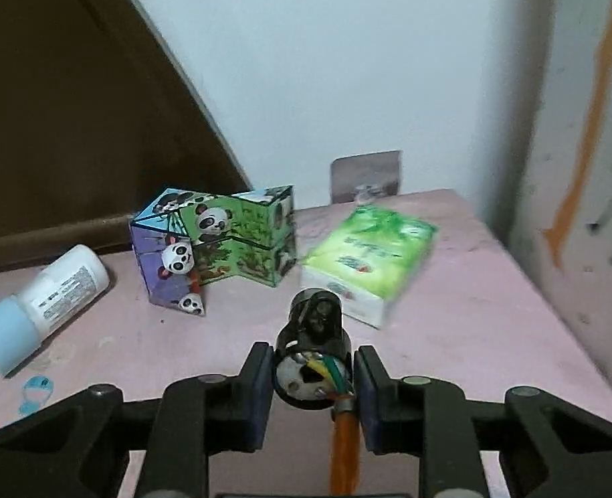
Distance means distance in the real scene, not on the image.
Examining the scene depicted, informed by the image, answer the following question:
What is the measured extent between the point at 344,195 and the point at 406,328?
0.14 m

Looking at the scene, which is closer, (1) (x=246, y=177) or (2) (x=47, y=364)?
(2) (x=47, y=364)

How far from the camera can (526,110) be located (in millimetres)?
359

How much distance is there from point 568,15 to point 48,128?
0.32 meters

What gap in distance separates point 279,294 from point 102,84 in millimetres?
159

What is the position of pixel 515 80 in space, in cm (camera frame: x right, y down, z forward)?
(16.1, -12.9, 34.2)

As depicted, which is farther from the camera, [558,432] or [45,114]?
[45,114]

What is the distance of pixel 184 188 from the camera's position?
0.31 metres

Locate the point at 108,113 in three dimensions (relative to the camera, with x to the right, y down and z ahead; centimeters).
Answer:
(-11.4, -7.7, 26.2)

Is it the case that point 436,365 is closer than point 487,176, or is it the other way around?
point 436,365

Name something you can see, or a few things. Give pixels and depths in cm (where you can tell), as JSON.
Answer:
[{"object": "pink tabletop", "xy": [483, 324], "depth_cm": 26.6}, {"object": "light blue cap", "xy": [6, 335], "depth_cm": 23.0}, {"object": "small black plug", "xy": [313, 352], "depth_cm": 12.9}, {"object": "orange cable", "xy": [344, 452]}, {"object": "panda-printed box", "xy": [216, 248], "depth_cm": 29.1}, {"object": "green tissue pack", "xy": [371, 262], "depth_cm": 27.5}]

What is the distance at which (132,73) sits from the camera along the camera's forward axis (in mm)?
251

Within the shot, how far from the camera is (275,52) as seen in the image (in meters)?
0.30

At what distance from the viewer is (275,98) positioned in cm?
31.6

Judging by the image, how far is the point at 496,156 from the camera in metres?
0.38

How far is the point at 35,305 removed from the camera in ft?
0.81

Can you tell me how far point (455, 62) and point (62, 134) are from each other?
26.6cm

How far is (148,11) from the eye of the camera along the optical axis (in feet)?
0.85
